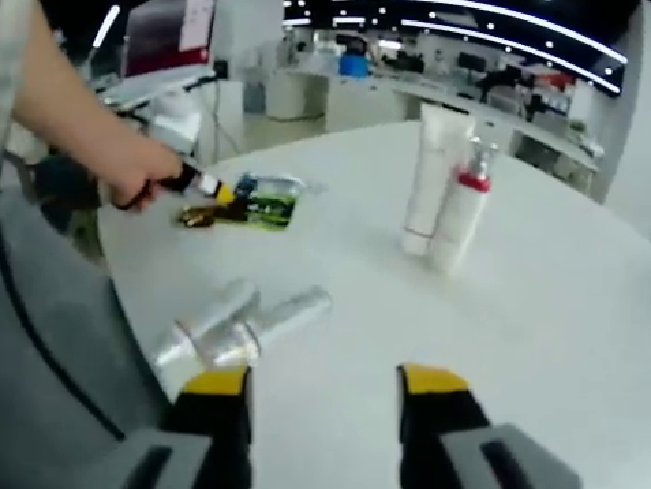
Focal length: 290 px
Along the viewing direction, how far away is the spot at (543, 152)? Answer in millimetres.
2232mm, roughly.

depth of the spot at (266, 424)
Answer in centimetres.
Looks like 18.3cm.

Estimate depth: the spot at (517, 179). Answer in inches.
Estimated at 26.2in.

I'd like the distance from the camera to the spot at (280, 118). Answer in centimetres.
Close to 361.4cm.

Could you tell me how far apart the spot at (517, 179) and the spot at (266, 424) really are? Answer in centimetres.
82.9cm or so.

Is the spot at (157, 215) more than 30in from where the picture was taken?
no

